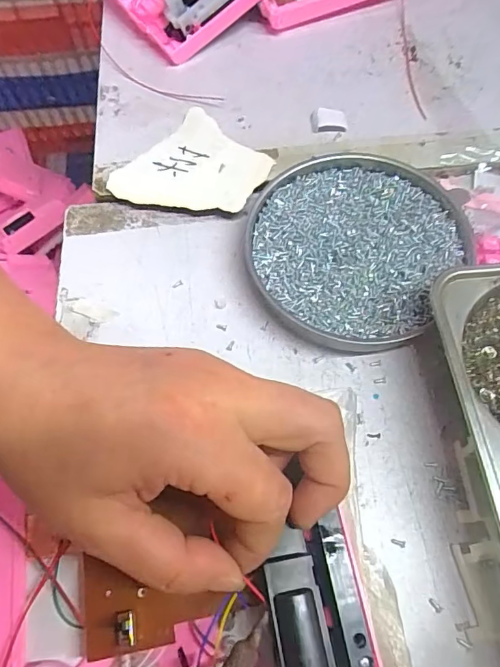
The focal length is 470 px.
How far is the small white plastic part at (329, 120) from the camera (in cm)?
35.4
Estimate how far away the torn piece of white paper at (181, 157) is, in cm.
33.6
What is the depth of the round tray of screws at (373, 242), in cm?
30.3
